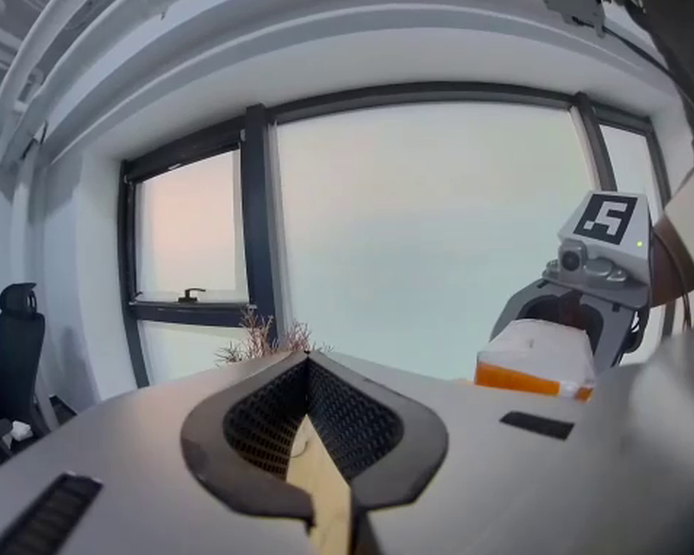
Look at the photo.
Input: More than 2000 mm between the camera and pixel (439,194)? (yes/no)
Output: no
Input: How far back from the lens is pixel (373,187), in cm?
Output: The camera is 84.7 cm from pixel (373,187).
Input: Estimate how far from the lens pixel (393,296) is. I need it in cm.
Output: Approximately 89.8 cm.
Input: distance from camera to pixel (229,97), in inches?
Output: Roughly 24.5 in from the viewpoint.
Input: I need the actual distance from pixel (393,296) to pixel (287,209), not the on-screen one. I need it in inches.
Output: approx 22.4 in
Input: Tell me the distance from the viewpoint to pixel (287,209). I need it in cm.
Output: It's about 87.5 cm away.
